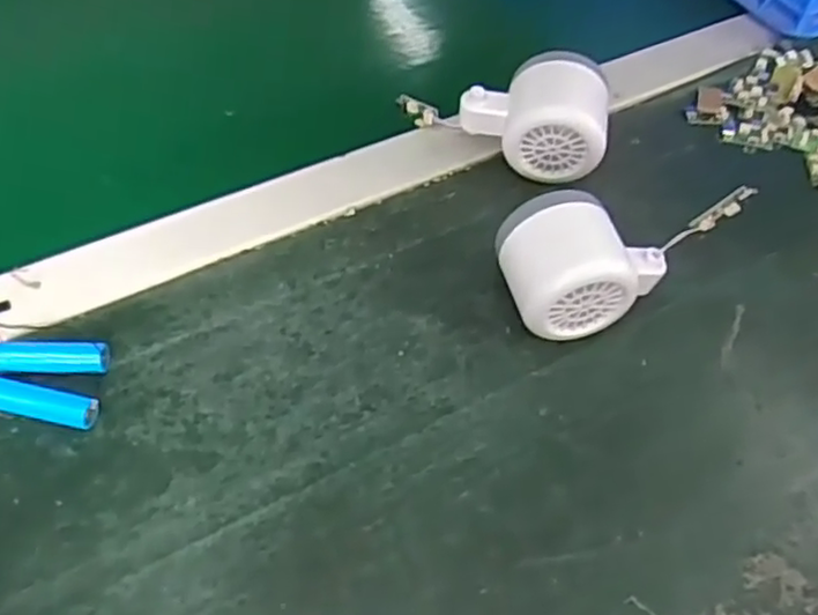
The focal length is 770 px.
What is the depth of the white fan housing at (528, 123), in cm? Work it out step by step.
Edges: (458, 116), (608, 116)
Actual span ~ 8.8 cm
Apparent span = 608 - 458 = 150 px
Distance = focal length * actual span / apparent span = 770 * 8.8 / 150 = 45.2 cm
